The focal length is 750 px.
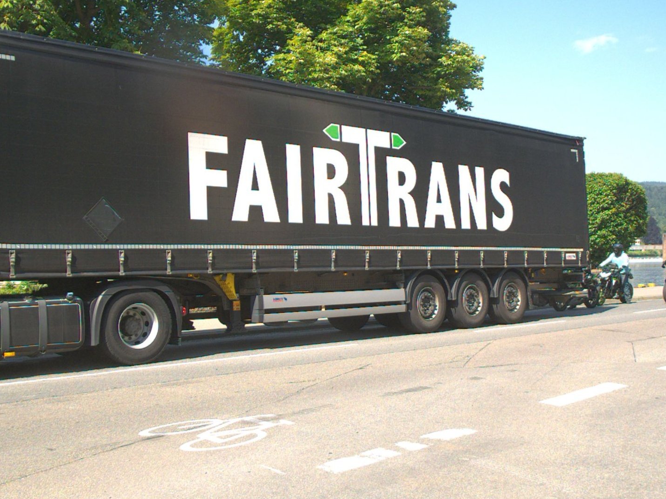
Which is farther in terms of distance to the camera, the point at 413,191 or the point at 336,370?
the point at 413,191

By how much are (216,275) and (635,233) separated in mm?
23147

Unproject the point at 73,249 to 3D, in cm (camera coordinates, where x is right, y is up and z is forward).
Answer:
(-329, 0, 954)

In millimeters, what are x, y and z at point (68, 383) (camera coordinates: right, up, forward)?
(-3066, -1478, 8705)

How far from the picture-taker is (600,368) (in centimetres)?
943

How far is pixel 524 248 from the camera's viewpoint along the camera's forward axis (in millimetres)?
16032

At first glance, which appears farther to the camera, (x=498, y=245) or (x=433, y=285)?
(x=498, y=245)

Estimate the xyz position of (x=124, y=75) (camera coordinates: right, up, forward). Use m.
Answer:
(-2.79, 2.23, 10.08)

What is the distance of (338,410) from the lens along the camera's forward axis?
7.15 m

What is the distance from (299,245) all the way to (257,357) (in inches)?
79.3

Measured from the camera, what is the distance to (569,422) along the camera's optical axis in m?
6.72

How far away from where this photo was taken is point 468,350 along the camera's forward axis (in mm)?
11091

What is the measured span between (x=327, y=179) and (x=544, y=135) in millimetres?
6490

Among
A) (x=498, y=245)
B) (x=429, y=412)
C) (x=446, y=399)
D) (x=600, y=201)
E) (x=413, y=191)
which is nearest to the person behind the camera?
(x=429, y=412)

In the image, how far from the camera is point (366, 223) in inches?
510

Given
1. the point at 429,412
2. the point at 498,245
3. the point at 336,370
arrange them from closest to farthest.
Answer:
the point at 429,412 → the point at 336,370 → the point at 498,245

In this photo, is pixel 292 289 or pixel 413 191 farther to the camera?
pixel 413 191

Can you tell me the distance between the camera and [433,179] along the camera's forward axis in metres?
14.2

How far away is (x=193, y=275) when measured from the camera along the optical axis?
1071 cm

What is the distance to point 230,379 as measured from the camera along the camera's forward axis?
28.6ft

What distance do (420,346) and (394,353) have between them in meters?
0.93

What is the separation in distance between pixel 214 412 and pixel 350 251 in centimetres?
599

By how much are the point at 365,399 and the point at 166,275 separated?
446 cm
